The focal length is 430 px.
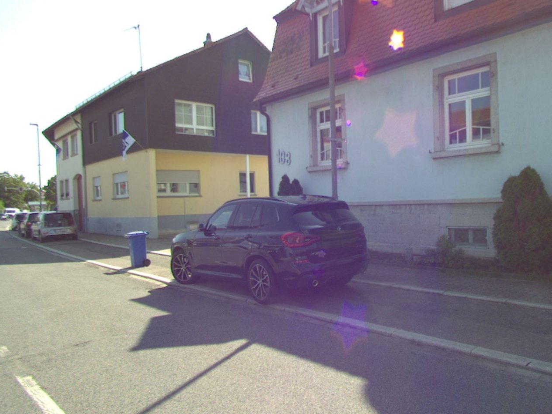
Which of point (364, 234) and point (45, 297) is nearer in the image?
point (364, 234)

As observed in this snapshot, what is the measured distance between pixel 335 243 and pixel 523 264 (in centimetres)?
353

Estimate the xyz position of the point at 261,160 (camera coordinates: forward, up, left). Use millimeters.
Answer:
(25567, 2637, 776)

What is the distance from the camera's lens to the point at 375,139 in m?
10.6

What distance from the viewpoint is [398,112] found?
33.0ft

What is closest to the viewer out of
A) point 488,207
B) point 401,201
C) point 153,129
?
point 488,207

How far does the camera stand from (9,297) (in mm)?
8950

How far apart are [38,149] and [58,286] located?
32279 millimetres

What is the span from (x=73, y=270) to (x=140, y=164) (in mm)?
9912

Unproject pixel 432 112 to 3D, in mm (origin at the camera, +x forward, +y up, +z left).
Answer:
(9319, 2034, -3467)

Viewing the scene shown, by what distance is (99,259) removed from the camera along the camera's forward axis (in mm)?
14957

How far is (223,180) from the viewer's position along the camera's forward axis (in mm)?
24482

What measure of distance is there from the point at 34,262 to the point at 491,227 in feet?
46.4

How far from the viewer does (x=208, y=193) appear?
2413cm

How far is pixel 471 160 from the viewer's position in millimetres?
8647

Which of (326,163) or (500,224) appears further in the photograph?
(326,163)

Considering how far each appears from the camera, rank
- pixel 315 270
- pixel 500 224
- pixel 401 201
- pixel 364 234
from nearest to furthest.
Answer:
pixel 315 270
pixel 364 234
pixel 500 224
pixel 401 201

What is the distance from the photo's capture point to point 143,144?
2130 centimetres

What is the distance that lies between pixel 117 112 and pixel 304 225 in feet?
67.7

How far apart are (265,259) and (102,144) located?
71.0 feet

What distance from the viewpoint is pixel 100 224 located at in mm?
26307

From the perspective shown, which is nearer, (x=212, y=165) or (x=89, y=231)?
(x=212, y=165)

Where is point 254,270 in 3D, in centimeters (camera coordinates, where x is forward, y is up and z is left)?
(700, -98, 33)
